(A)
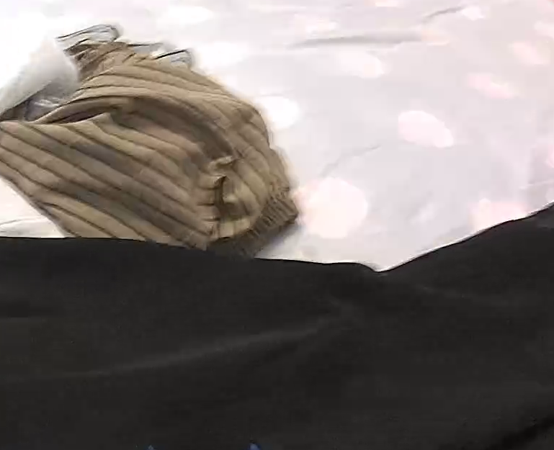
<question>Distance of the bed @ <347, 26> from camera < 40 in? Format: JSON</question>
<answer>{"answer": true}</answer>
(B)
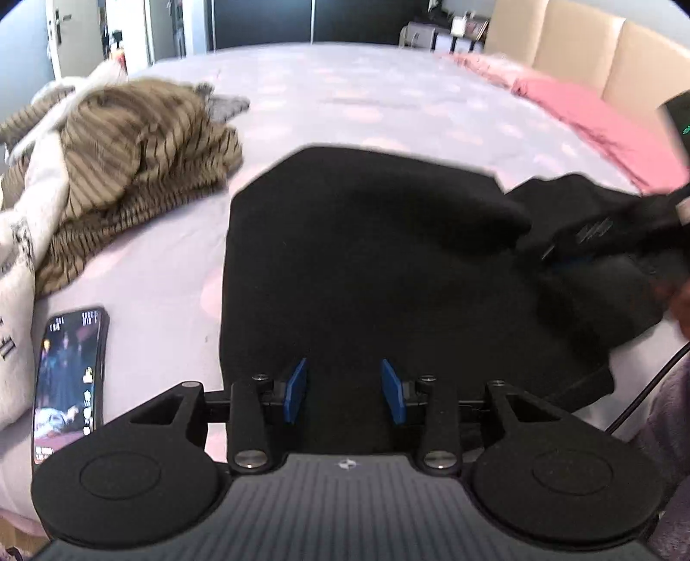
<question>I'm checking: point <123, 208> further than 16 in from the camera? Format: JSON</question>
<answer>{"answer": false}</answer>
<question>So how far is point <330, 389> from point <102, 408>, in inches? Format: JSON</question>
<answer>{"answer_in": 6.6}</answer>
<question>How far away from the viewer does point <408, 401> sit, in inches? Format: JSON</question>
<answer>{"answer_in": 3.9}</answer>
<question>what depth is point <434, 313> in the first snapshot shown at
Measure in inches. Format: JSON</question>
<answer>{"answer_in": 13.3}</answer>
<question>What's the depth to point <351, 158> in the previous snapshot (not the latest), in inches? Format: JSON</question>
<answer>{"answer_in": 20.0}</answer>
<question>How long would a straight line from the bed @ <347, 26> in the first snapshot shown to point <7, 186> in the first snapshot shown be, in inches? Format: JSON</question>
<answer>{"answer_in": 22.2}</answer>
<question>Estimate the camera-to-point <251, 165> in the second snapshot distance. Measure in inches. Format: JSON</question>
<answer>{"answer_in": 14.1}</answer>
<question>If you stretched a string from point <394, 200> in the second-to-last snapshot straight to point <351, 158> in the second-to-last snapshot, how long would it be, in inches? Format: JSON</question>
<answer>{"answer_in": 2.5}</answer>
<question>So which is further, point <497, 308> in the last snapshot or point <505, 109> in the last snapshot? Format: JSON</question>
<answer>{"answer": "point <505, 109> in the last snapshot"}</answer>
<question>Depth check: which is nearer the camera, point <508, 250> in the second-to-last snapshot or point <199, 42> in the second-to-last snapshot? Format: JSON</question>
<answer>{"answer": "point <508, 250> in the second-to-last snapshot"}</answer>
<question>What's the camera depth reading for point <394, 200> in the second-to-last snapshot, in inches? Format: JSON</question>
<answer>{"answer_in": 18.6}</answer>
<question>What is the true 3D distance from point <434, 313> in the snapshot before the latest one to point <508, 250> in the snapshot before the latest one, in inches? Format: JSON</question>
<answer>{"answer_in": 4.4}</answer>
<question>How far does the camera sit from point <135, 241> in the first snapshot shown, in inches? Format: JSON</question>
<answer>{"answer_in": 12.4}</answer>
